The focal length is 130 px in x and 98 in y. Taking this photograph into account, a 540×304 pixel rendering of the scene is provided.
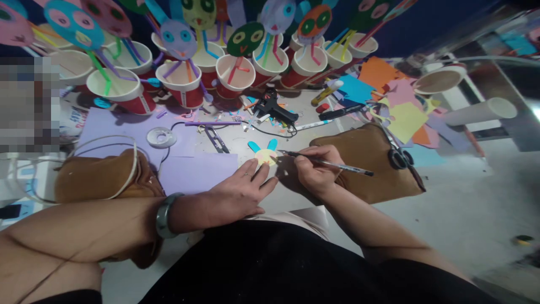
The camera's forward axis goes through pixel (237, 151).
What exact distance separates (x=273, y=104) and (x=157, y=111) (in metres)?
0.253

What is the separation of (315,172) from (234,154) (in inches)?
5.93

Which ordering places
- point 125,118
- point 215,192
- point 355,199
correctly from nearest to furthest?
1. point 215,192
2. point 355,199
3. point 125,118

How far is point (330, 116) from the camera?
318mm

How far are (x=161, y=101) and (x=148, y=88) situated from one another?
39 millimetres

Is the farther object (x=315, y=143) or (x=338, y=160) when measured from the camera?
(x=315, y=143)

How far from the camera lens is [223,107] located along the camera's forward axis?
1.015 ft

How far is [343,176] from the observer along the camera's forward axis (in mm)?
286

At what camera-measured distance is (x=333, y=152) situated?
0.197 metres

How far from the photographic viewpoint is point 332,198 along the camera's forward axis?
0.231m

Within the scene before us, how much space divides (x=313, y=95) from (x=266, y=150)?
0.236m

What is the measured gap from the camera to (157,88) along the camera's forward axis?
0.287 meters

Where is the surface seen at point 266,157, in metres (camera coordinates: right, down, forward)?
(0.062, 0.017, 0.292)

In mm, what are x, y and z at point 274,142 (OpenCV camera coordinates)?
(79, -27, 293)

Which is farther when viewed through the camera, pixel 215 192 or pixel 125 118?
pixel 125 118

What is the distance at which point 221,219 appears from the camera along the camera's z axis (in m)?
0.174

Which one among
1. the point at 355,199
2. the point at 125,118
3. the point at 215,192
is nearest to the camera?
the point at 215,192

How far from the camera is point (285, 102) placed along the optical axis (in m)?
0.335

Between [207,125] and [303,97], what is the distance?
0.866 ft

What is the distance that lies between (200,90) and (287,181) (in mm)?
294

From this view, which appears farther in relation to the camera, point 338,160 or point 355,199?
point 355,199

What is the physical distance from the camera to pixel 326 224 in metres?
0.417

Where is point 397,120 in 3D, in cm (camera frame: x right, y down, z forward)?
(40.1, -10.5, 33.7)
